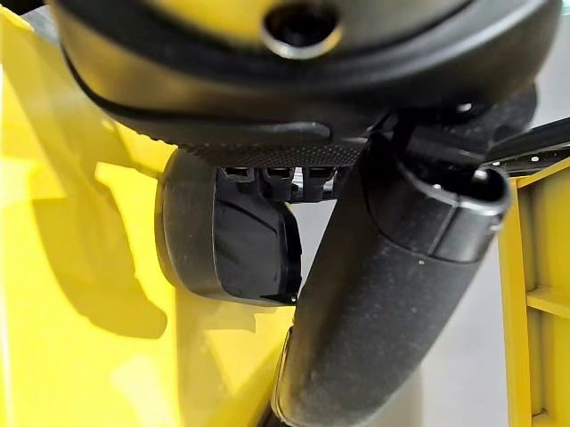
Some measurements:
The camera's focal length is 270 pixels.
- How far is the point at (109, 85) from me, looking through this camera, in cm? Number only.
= 5.2
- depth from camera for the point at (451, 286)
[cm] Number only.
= 5.7
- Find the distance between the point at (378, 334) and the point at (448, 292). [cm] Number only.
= 1.8
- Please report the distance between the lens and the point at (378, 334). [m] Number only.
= 0.063
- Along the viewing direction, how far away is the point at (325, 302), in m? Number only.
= 0.068
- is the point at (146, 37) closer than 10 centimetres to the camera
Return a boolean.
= true
